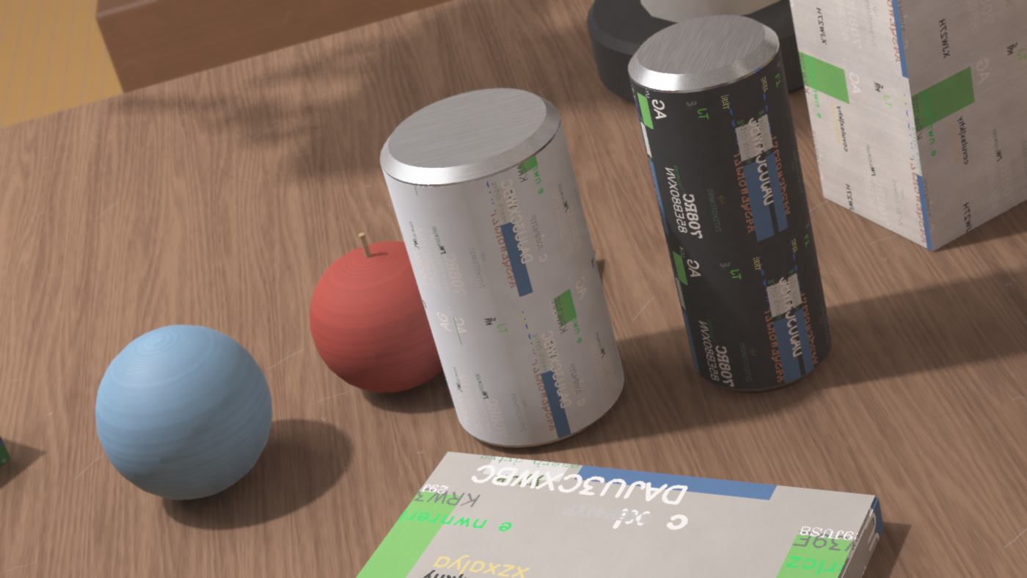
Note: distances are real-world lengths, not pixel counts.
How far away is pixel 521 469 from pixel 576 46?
1.268ft

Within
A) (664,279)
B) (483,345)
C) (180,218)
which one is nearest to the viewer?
(483,345)

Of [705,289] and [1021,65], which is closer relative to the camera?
[705,289]

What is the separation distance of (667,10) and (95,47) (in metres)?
2.312

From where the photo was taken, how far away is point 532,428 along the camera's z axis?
0.709m

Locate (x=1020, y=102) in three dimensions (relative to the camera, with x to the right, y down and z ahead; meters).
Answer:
(0.201, -0.074, 0.763)

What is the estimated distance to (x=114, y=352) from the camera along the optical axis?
0.856 meters

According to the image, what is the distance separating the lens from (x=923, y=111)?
0.739 metres

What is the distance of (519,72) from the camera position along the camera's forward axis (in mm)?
1007

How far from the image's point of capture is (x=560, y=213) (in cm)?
67.7

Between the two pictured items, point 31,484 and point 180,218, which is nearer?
point 31,484

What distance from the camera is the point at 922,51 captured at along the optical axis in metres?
0.728

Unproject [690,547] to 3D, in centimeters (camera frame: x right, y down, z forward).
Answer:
(5.8, 8.5, 62.8)

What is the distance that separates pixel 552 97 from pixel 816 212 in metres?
0.201

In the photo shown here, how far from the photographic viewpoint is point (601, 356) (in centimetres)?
71.2

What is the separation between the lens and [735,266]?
682 mm

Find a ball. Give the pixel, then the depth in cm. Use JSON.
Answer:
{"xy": [183, 412], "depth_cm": 70.1}

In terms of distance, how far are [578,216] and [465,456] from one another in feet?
0.319
